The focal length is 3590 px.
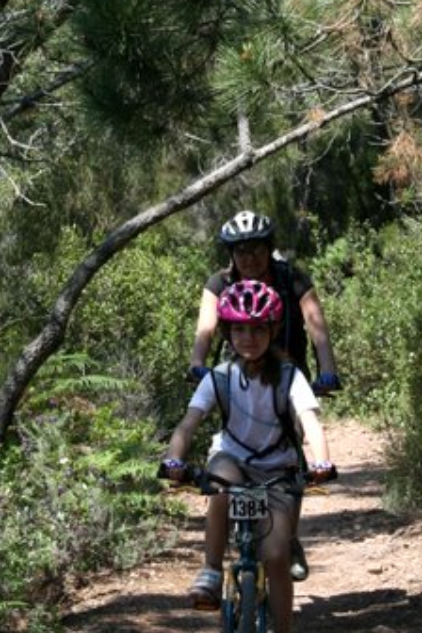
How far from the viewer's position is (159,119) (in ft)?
66.2

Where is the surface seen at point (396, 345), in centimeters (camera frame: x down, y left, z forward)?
(27, -172, 3333)

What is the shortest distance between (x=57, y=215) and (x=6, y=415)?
1527cm

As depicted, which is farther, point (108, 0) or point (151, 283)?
point (151, 283)

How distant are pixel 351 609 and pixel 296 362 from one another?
4548 millimetres

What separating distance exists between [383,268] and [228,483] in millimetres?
24723

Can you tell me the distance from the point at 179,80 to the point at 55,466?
3.43 meters

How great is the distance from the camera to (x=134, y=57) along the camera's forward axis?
19468mm

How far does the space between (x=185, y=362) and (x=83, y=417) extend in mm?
5080

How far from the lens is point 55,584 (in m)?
22.7

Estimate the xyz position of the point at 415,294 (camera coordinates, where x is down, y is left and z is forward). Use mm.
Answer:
(-181, -1711, 30013)

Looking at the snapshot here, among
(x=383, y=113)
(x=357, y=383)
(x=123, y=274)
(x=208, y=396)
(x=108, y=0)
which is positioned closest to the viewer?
(x=208, y=396)

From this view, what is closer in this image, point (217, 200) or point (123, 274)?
point (123, 274)

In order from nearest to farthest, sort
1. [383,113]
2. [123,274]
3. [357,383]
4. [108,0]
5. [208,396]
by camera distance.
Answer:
[208,396]
[108,0]
[383,113]
[123,274]
[357,383]

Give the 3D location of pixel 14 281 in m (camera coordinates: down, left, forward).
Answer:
(-0.33, 1.85, 33.72)

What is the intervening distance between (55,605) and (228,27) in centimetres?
402

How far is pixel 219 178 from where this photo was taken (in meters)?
21.3

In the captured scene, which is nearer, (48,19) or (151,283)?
(48,19)

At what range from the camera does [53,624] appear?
761 inches

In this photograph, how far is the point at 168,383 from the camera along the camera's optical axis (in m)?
31.6

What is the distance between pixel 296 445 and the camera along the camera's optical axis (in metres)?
15.8

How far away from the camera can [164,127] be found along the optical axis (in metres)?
20.3

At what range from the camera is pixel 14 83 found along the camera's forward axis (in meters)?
24.7
